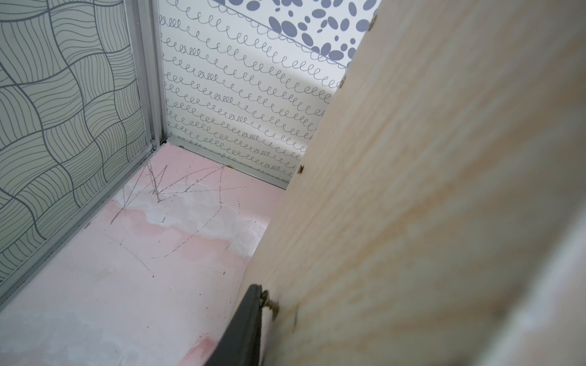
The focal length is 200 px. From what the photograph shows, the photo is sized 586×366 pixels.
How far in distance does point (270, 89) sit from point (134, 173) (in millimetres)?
287

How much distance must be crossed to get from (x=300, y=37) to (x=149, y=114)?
33.6cm

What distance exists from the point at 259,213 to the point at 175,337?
21.5 cm

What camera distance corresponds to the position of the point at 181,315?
27.4 cm

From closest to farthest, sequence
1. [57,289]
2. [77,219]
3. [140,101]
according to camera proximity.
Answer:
[57,289] < [77,219] < [140,101]

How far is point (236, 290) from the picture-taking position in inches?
12.42

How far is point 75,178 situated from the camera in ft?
1.051

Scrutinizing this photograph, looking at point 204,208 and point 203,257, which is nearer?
point 203,257

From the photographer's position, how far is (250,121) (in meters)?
0.425

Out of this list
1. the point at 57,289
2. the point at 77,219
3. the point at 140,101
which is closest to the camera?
the point at 57,289

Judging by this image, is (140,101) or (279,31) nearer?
(279,31)

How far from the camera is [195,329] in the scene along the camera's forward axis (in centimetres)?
27.0

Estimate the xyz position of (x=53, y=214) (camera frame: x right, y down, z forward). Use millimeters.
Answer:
(-352, 50, 305)

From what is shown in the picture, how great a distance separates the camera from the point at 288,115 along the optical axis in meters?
0.402

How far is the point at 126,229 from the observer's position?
31.5 cm

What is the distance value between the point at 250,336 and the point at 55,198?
407 millimetres

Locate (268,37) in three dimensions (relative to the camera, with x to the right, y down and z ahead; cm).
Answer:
(-3.4, -20.9, 32.4)

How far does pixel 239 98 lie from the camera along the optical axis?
1.301ft

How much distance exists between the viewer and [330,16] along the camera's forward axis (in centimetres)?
29.4

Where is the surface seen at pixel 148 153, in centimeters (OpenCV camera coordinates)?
(-31.5, -5.4, 45.8)

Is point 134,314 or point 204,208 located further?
point 204,208

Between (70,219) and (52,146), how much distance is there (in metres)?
0.127

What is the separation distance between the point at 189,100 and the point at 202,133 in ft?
0.237
